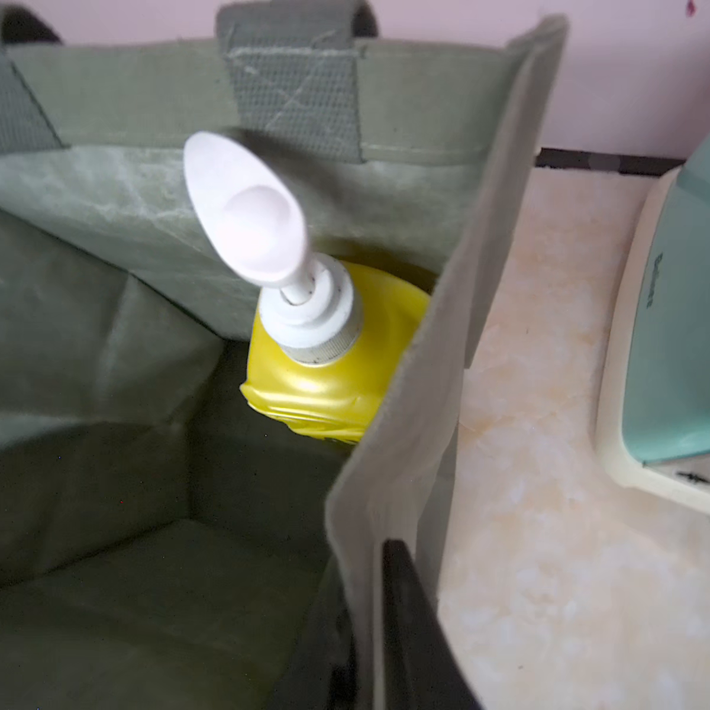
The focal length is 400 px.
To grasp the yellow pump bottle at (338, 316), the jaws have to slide left.
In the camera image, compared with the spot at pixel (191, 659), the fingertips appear higher.
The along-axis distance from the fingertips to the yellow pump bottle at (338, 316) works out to 58 mm.
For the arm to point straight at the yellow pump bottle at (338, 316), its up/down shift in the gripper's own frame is 36 mm up.
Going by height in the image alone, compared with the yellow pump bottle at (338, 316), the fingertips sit lower.
